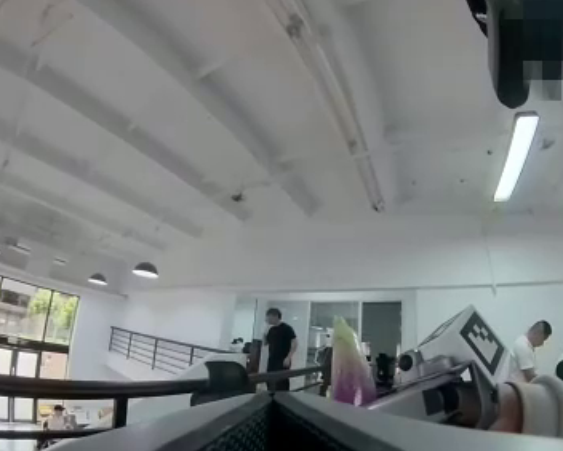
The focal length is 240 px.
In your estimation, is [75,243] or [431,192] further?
[75,243]

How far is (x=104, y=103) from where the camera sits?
7.946 feet

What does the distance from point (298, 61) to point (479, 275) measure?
2.960m

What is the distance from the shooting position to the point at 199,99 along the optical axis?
7.225 ft

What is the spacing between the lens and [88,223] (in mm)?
4391

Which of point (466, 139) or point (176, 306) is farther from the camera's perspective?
point (176, 306)

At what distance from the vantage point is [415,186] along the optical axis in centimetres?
300.1

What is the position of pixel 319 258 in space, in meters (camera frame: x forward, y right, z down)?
(3.627, 0.573, 0.489)

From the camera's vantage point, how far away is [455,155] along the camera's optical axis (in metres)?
2.421

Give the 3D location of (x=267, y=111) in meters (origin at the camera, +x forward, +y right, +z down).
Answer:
(2.482, -0.134, -1.200)

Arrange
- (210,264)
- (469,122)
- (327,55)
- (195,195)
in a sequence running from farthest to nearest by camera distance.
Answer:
(210,264) > (195,195) > (469,122) > (327,55)

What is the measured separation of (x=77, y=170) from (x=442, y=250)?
5506 mm

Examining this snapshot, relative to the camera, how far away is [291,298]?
4675 millimetres

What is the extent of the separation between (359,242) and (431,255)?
1003 mm

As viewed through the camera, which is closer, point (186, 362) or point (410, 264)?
point (410, 264)

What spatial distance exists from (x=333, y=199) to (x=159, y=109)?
2.612 m

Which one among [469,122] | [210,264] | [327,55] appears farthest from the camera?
[210,264]

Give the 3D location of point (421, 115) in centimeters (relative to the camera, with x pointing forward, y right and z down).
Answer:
(213.8, 133.1, -109.5)

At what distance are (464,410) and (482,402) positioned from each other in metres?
0.018

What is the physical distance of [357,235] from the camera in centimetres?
348.8

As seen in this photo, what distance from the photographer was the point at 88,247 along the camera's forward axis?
17.032 feet

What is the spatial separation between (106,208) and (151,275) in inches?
65.70

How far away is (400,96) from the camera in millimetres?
2022
